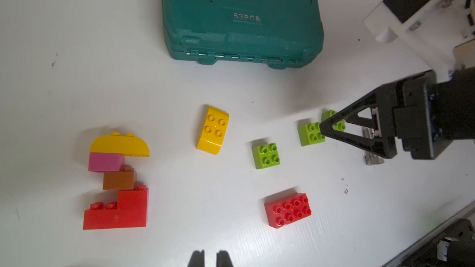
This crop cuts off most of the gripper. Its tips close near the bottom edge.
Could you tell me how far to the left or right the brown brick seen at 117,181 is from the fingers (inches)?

4.1 in to the left.

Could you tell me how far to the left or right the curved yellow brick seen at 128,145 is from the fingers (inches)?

3.8 in to the left.

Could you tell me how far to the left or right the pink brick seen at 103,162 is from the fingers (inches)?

4.7 in to the left.

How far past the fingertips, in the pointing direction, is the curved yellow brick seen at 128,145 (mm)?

141 mm.

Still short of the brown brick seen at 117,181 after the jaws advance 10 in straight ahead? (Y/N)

N.

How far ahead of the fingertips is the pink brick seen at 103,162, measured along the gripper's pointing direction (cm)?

12.4 cm.

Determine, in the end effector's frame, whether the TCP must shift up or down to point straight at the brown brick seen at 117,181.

Down.

